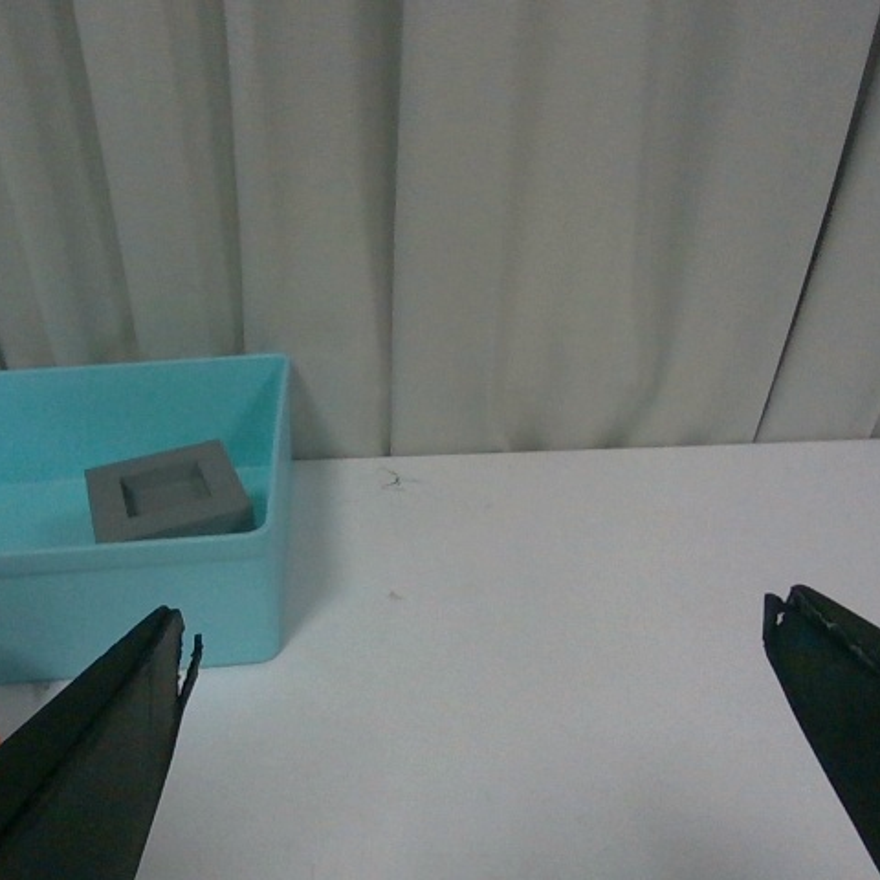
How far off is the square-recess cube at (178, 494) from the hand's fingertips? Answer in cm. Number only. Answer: 39.3
